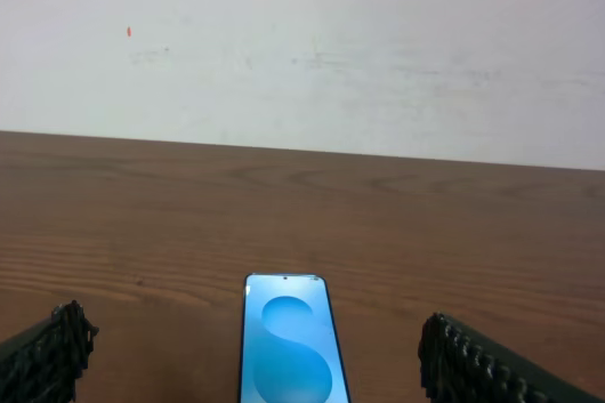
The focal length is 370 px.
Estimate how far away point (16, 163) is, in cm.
51.6
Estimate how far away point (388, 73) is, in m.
0.552
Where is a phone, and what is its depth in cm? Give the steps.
Location: (291, 365)
Opposite edges: (242, 340), (337, 340)
Size in pixels = 337 − 242 = 95 px
True size ≈ 7.3 cm
Distance from the camera = focal length × true size / size in pixels = 370 × 7.3 / 95 = 28.4 cm
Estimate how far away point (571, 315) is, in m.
0.332
